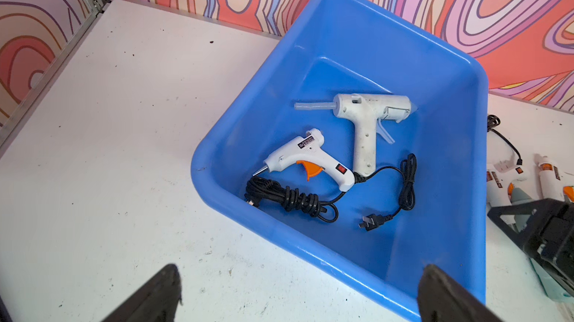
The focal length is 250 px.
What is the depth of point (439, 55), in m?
0.427
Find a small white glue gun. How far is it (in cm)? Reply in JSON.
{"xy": [303, 150], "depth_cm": 37.5}
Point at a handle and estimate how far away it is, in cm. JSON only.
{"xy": [364, 129], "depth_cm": 42.0}
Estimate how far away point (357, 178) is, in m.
0.376
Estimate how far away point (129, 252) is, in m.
0.292
